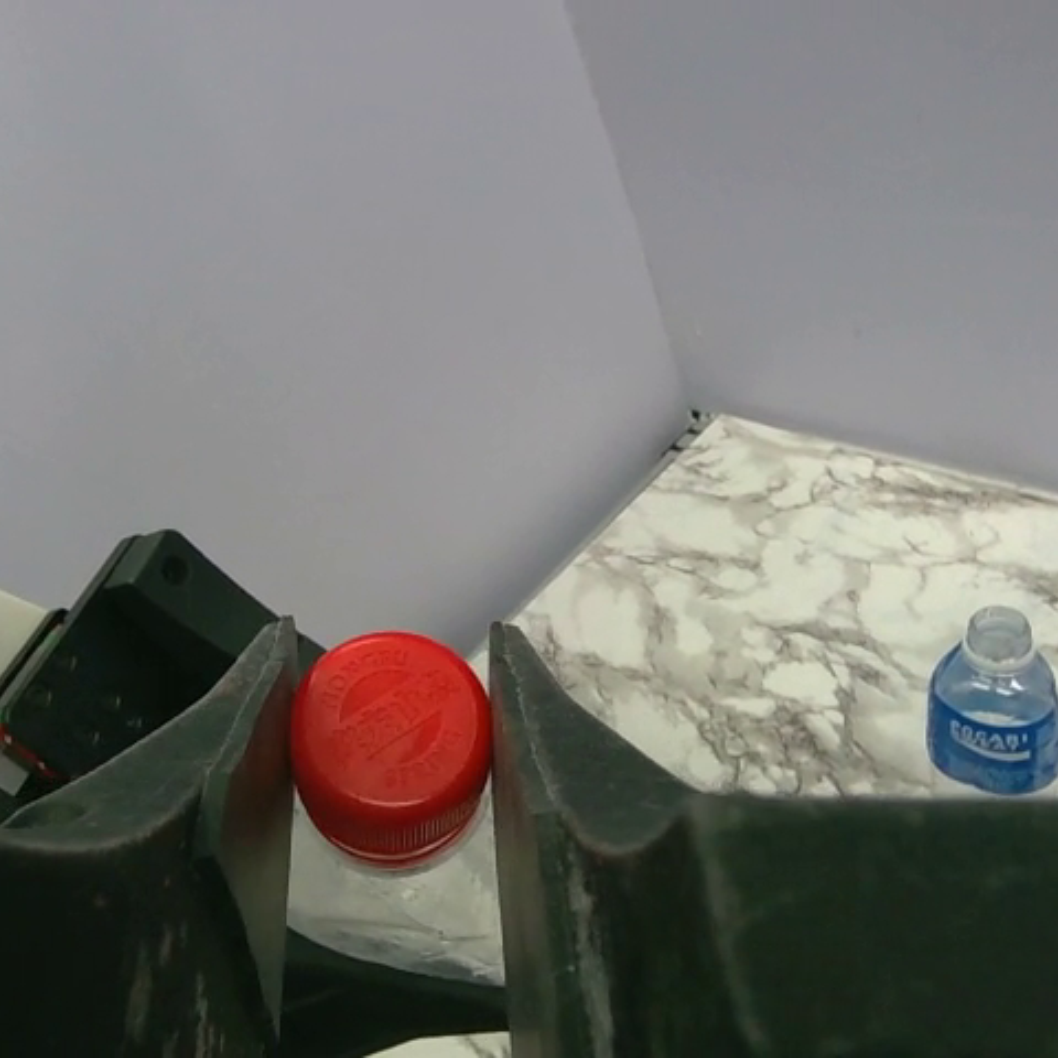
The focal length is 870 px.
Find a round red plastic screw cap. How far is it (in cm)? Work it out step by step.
Position in the image: (391, 721)
Edges: (391, 633), (391, 867)
Size in the image = 867 − 633 = 234 px
Actual size ≈ 3.4 cm
Distance = focal length × actual size ÷ size in the image = 870 × 3.4 ÷ 234 = 12.6 cm
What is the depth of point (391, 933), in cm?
17.3
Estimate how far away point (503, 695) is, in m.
0.113
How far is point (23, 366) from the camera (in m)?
0.552
